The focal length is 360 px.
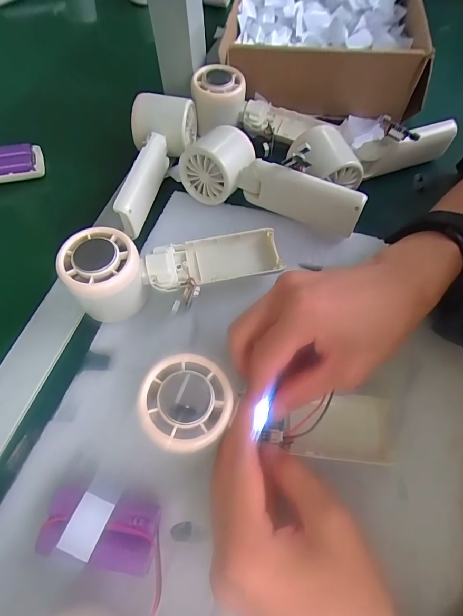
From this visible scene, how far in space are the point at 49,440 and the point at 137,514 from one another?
0.279 ft

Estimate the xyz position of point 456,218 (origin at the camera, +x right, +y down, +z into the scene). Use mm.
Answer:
(158, -63, 250)

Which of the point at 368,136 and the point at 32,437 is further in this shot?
the point at 368,136

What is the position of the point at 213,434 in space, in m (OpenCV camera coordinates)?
(-0.010, 0.071, 0.201)

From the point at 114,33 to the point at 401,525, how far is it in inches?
27.63

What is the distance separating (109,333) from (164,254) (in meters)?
0.077

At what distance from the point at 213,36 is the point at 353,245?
395mm

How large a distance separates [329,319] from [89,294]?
161mm

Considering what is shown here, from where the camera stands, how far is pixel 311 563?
15.8 cm

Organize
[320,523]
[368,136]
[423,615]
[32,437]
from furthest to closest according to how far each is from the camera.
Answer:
[368,136]
[32,437]
[423,615]
[320,523]

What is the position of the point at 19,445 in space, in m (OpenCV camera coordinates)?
(-0.152, 0.099, 0.256)

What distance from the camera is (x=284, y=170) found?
30.1 cm

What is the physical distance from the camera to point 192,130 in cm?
37.5

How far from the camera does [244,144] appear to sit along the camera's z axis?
0.338 metres

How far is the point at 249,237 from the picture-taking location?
0.297m

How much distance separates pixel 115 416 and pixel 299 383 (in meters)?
0.135

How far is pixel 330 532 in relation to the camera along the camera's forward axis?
0.168 meters

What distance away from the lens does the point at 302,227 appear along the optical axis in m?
0.322

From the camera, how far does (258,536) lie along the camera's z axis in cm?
16.9

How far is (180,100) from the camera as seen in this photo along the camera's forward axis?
0.347 metres

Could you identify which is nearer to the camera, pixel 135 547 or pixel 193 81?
pixel 135 547

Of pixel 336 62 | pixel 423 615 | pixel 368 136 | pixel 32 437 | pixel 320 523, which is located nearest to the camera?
pixel 320 523
